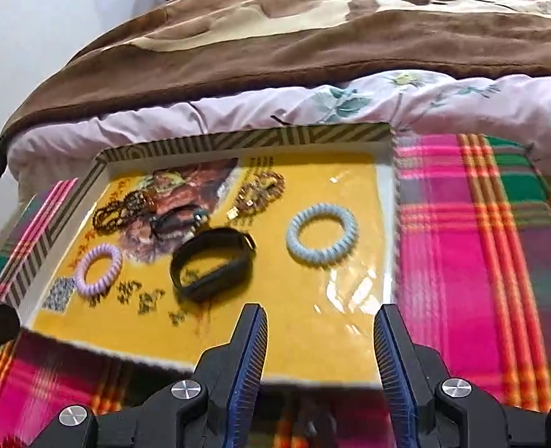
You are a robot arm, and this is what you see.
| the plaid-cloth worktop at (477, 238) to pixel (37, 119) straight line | 835 mm. |
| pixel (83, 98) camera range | 701 mm. |
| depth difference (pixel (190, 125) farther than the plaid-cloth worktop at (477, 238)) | 355 mm. |
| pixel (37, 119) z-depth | 695 mm. |
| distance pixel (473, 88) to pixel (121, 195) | 482 mm. |
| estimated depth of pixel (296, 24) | 800 mm. |
